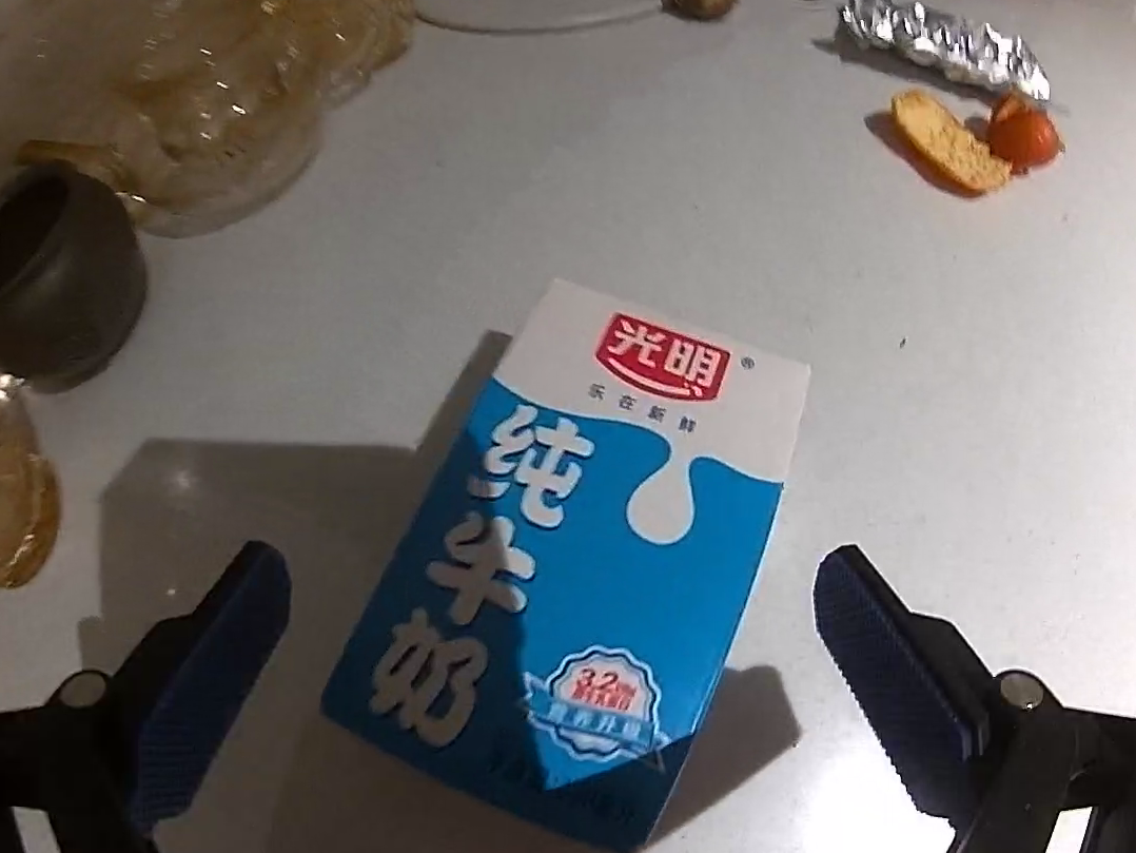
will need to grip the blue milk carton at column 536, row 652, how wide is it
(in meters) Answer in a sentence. A grasp on the blue milk carton at column 536, row 652 requires a jaw opening of about 0.064 meters.
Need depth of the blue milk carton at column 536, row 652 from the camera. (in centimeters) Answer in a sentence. Measured from the camera, the blue milk carton at column 536, row 652 is 10.8 centimeters away.
